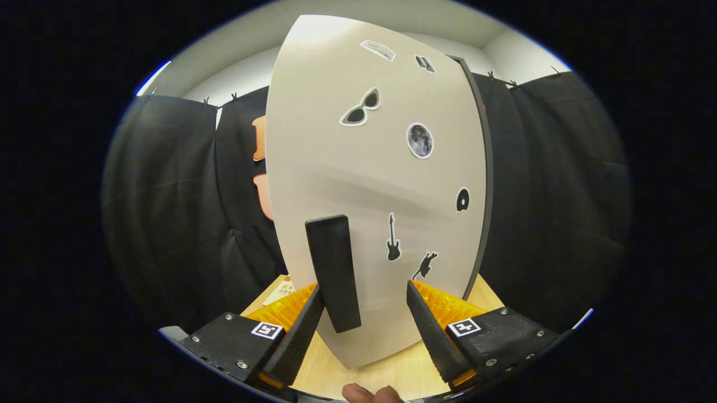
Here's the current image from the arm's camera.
Out of the surface at (425, 322) and the surface at (214, 250), which is closer in?
The surface at (425, 322)
For this image, determine the depth of the surface at (504, 133). Use mm. Roughly is fine.
682 mm
From this vantage point, how far off is the surface at (246, 138)? Use mm. Roughly is fine.
760 mm
Please estimate how far the surface at (246, 138) lies from the surface at (220, 153). Use mm. Roughly is fine.
225 mm
Please report the distance between the lens and the surface at (220, 153). Use mm. Roughly is fine.
784 mm
Taking 540 mm as the threshold, is the surface at (237, 130) beyond it from the camera?
Yes
I'd like the distance from the camera to the surface at (224, 253). Use mm. Roughly is fine.
820 mm
